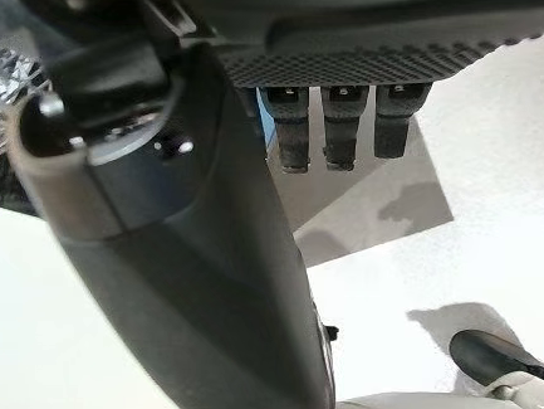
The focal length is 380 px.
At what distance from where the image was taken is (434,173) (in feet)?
2.157

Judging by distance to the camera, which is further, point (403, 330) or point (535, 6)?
point (403, 330)

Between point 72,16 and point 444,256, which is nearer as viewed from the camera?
point 72,16

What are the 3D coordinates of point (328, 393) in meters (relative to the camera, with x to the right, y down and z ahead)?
(0.015, 0.051, 0.098)

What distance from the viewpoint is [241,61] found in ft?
0.252

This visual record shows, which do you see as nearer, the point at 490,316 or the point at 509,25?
the point at 509,25

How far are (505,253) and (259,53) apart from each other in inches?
24.33

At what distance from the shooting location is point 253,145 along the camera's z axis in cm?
6.4

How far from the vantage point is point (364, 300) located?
2.138 ft

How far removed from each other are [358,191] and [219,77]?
70.2cm

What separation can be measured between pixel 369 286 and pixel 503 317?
214 millimetres

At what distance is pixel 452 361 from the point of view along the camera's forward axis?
551 millimetres

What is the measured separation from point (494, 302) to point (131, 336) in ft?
2.026

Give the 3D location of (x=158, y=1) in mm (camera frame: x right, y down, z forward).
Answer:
(-14, -26, 52)

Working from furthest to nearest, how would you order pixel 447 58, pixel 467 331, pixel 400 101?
pixel 467 331
pixel 400 101
pixel 447 58

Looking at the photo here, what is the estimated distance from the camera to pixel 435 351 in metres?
0.567

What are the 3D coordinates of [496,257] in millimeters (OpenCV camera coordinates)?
(354, 82, 562)

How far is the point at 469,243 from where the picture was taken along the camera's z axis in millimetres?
588

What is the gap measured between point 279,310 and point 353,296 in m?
0.628

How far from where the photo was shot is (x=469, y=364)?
509mm

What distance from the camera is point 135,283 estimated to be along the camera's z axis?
0.058 m

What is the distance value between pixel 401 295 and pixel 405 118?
1.743 feet

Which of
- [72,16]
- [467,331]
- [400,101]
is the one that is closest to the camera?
[72,16]
